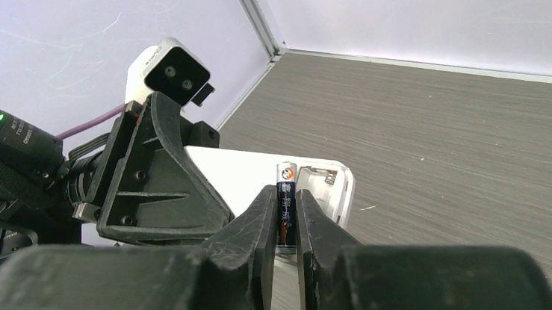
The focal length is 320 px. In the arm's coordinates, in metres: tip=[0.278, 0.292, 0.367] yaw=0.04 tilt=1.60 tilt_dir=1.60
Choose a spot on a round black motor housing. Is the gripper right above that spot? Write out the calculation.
Round black motor housing: at (10, 140)
Spot straight below the gripper: (285, 196)
Gap right in the image ≈ -0.190 m
Gap up in the image ≈ 0.069 m
Image right, in the arm's axes = (cos(yaw), sin(yaw)) = (cos(0.04), sin(0.04)) = (0.999, 0.040)
Image up, in the arm's axes = (-sin(yaw), cos(yaw)) = (-0.040, 0.999)
Move = gap right · image right + gap up · image up = -0.190 · (0.999, 0.040) + 0.069 · (-0.040, 0.999) = (-0.193, 0.061) m
New position = tip + move = (0.278, 0.292) + (-0.193, 0.061) = (0.085, 0.353) m
Distance to move = √((-0.193)² + 0.061²) = 0.202 m
Lined up (within 0.02 m)? 0.202 ≥ 0.02, so no
